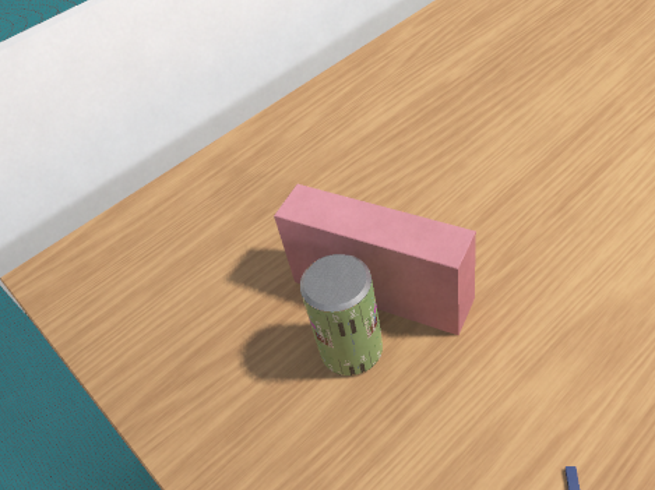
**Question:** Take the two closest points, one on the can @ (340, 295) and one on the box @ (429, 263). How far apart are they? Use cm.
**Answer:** approximately 2.3 cm

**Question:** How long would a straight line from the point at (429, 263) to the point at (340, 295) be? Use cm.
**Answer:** approximately 9.1 cm

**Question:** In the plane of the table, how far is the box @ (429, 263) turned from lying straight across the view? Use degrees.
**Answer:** approximately 28°

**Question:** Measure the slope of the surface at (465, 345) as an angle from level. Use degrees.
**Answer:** approximately 0°

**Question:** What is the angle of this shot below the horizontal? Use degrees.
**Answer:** approximately 48°

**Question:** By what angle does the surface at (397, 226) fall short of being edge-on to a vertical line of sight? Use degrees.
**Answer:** approximately 90°

